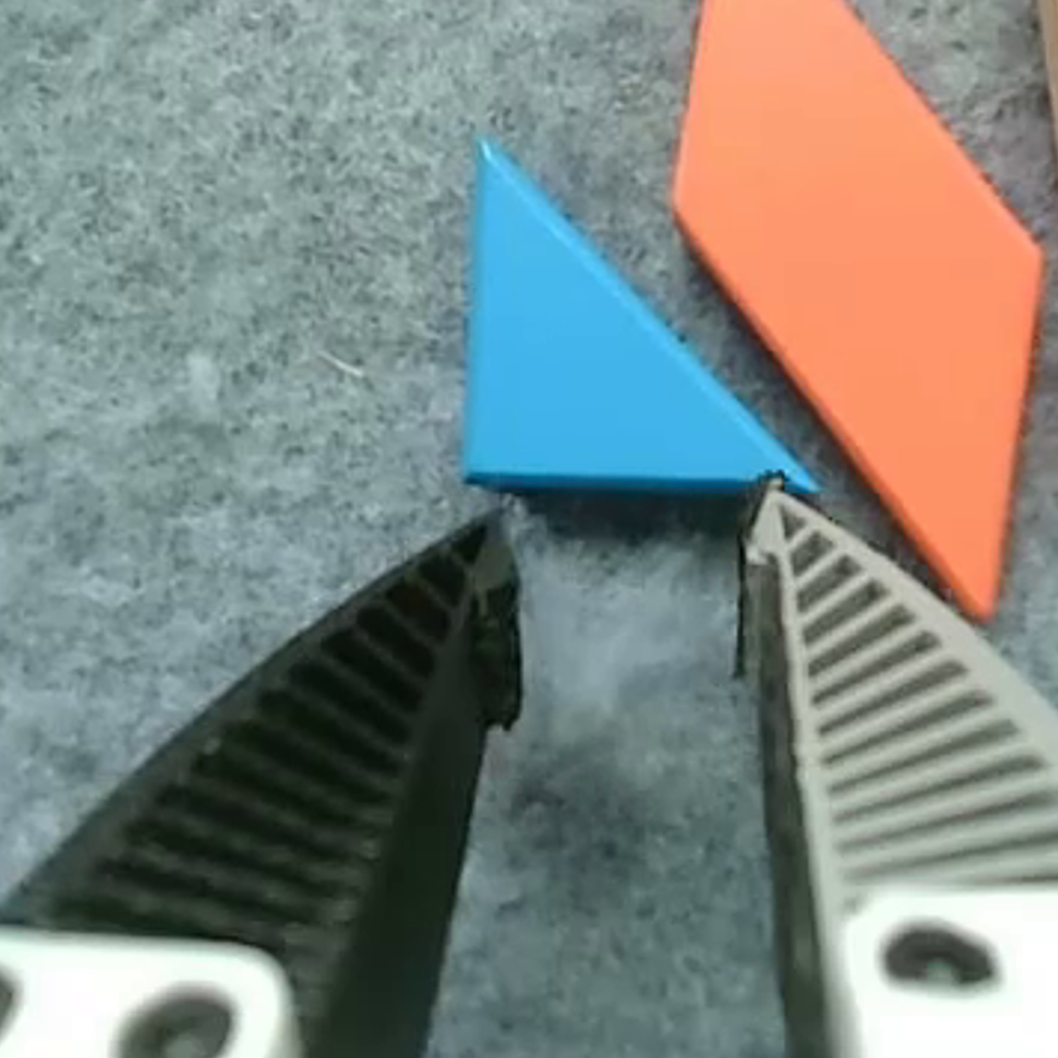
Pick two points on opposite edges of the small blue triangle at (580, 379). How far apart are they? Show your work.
Physical size ~ 2.3 cm
Opposite edges: (473, 481), (650, 314)
Size in pixels = sqrt((650 - 473)**2 + (481 - 314)**2) = 243 px
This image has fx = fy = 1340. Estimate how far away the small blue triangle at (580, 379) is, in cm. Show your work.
Depth = focal length * physical size / size in pixels = 1340 * 2.3 / 243 = 12.7 cm
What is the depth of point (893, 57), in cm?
13.5
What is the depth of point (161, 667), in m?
0.14
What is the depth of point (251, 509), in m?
0.14
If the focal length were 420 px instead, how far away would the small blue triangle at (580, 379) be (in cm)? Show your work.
Depth = focal length * physical size / size in pixels = 420 * 2.3 / 243 = 4.0 cm
